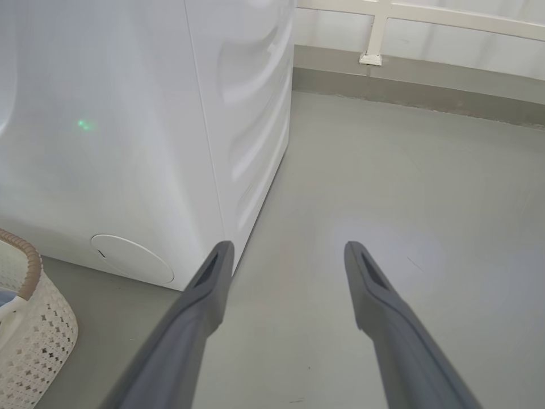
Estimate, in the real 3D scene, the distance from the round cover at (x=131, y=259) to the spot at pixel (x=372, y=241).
around 367 mm
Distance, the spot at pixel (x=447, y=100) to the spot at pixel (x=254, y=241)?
around 750 mm
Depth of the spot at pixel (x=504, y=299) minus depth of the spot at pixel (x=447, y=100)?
around -413 mm
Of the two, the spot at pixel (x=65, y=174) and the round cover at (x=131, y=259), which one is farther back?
the round cover at (x=131, y=259)
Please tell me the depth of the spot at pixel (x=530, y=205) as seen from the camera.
around 549 mm
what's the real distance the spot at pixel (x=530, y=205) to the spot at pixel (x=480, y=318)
around 329 mm
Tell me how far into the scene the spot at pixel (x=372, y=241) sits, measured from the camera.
around 478 mm
